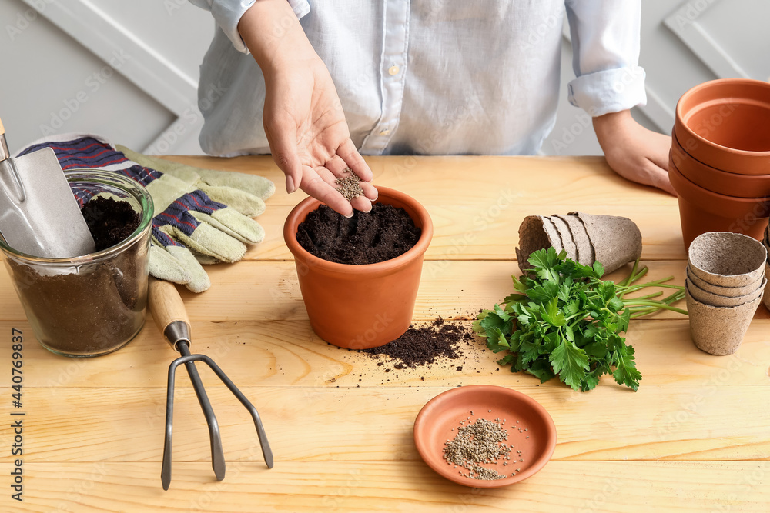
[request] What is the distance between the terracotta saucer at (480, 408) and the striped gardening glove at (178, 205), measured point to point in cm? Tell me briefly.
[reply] About 39.7 cm.
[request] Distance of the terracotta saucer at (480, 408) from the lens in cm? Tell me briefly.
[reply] Somewhere near 76.8 cm.
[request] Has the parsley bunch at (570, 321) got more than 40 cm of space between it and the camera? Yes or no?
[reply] Yes.
